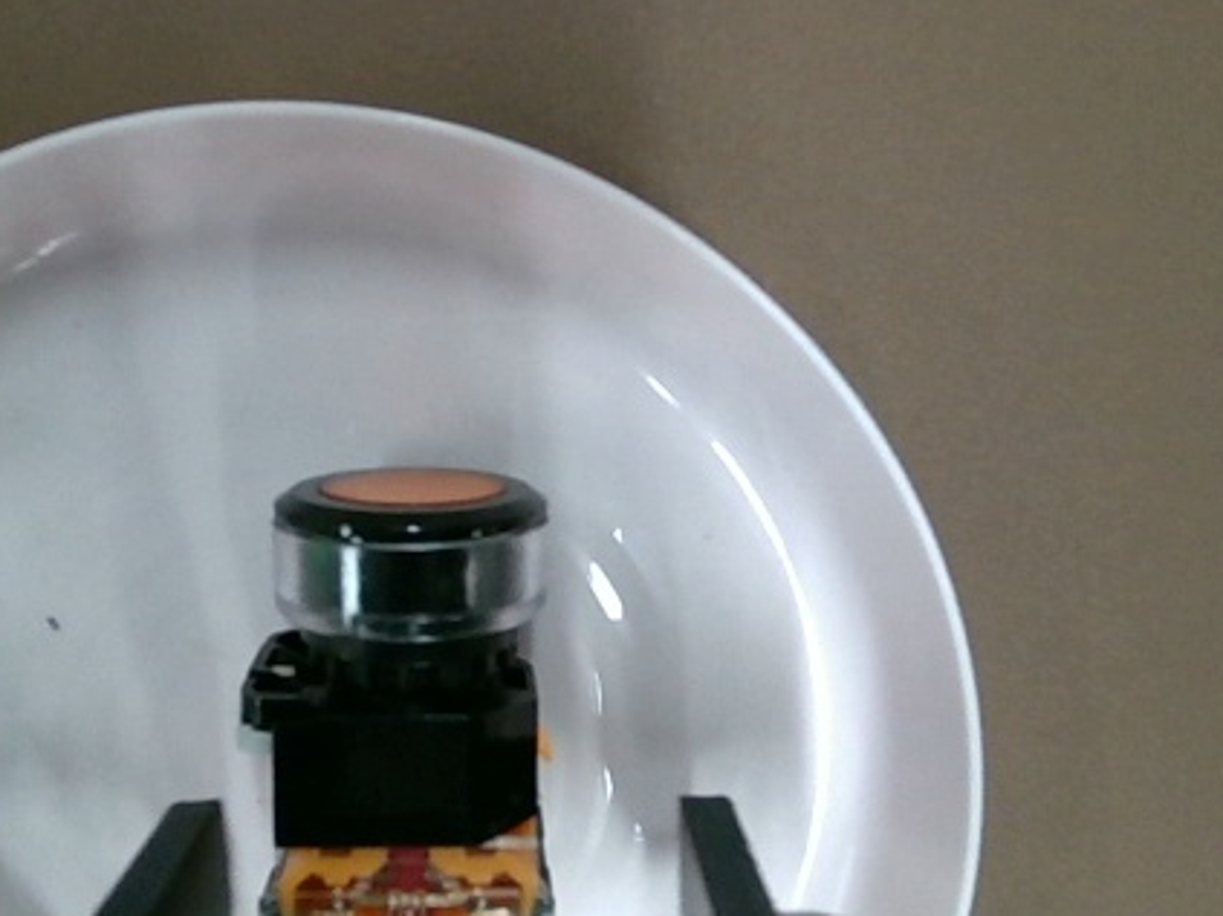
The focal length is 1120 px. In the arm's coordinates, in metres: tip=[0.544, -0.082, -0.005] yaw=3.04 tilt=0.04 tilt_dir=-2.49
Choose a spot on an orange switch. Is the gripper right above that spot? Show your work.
Orange switch: pixel (406, 726)
Spot straight below the gripper: (450, 845)
Error right in the image ≈ -0.004 m
Error up in the image ≈ 0.029 m
Image right, in the arm's axes = (cos(yaw), sin(yaw)) = (cos(3.04), sin(3.04)) = (-0.995, 0.101)
Image up, in the arm's axes = (-sin(yaw), cos(yaw)) = (-0.101, -0.995)
Move = error right × image right + error up × image up = -0.004 × (-0.995, 0.101) + 0.029 × (-0.101, -0.995) = (0.001, -0.029) m
New position = tip + move = (0.544, -0.082) + (0.001, -0.029) = (0.545, -0.111) m
Distance to move = √(0.001² + (-0.029)²) = 0.029 m
Lined up (within 0.02 m)? 0.029 ≥ 0.02, so no
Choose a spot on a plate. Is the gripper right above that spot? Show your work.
Plate: pixel (30, 466)
Spot straight below the gripper: (450, 845)
Error right in the image ≈ -0.057 m
Error up in the image ≈ 0.058 m
Image right, in the arm's axes = (cos(yaw), sin(yaw)) = (cos(3.04), sin(3.04)) = (-0.995, 0.101)
Image up, in the arm's axes = (-sin(yaw), cos(yaw)) = (-0.101, -0.995)
Move = error right × image right + error up × image up = -0.057 × (-0.995, 0.101) + 0.058 × (-0.101, -0.995) = (0.051, -0.063) m
New position = tip + move = (0.544, -0.082) + (0.051, -0.063) = (0.595, -0.145) m
Distance to move = √(0.051² + (-0.063)²) = 0.081 m
Lined up (within 0.02 m)? 0.081 ≥ 0.02, so no
